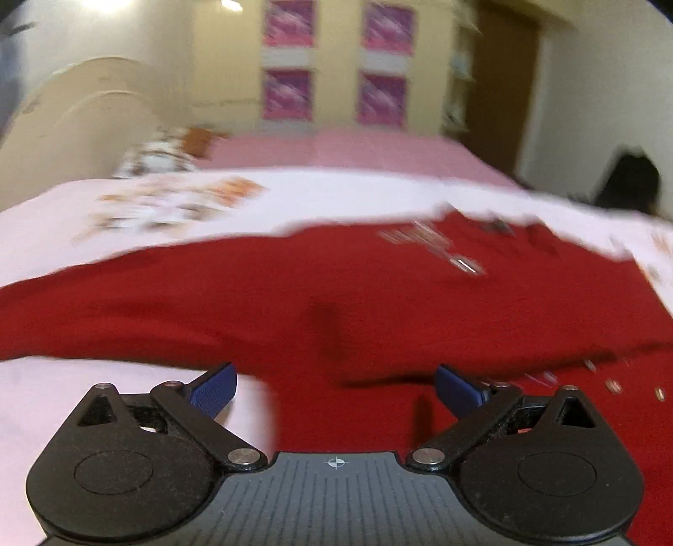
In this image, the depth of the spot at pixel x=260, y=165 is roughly 1.332 m.
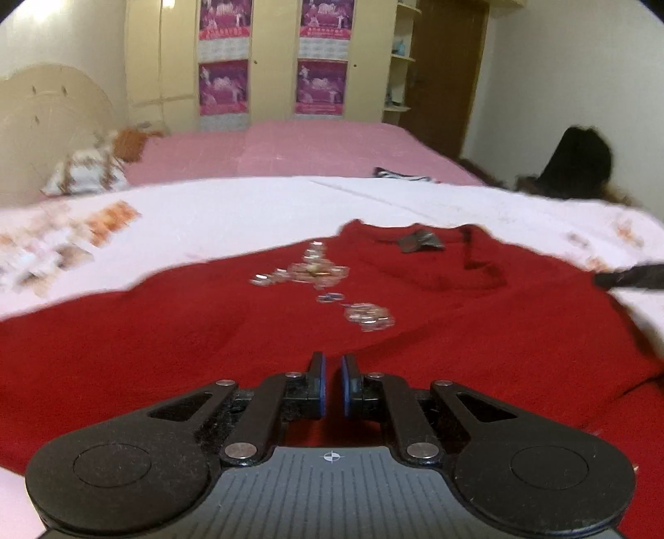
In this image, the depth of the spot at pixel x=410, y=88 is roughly 2.506 m.
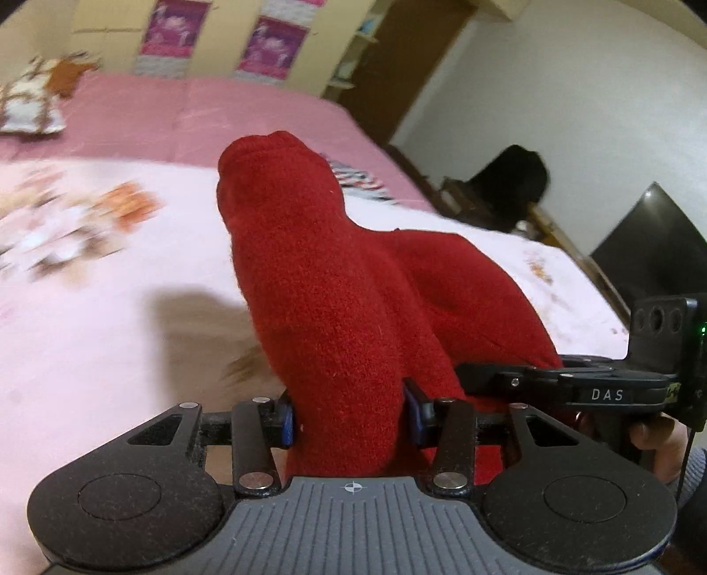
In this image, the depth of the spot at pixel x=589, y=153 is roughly 1.736 m.
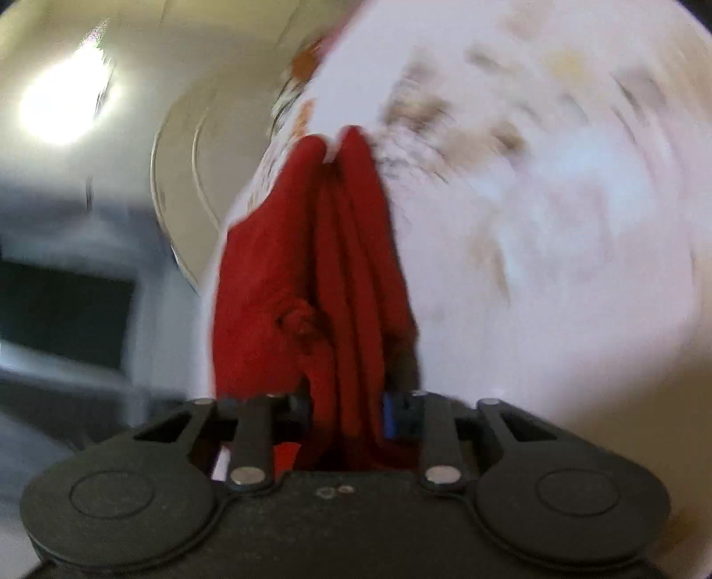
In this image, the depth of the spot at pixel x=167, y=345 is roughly 1.138 m.
